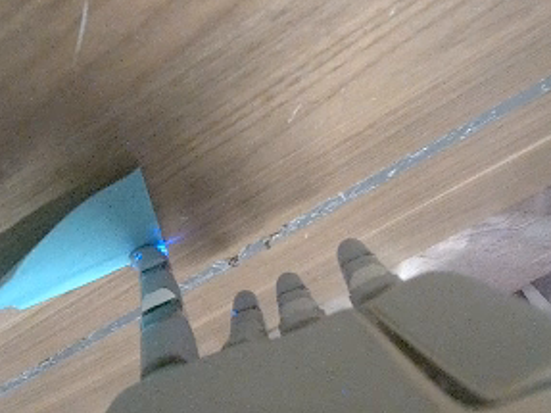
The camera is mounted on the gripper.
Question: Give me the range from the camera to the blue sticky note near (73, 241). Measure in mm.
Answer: 151

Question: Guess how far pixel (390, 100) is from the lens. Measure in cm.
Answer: 20.1

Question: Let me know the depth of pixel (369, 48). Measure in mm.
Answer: 164

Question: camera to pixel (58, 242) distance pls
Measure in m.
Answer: 0.149

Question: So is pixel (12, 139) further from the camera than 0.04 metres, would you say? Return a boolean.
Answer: true

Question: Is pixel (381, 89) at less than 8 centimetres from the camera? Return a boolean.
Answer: false

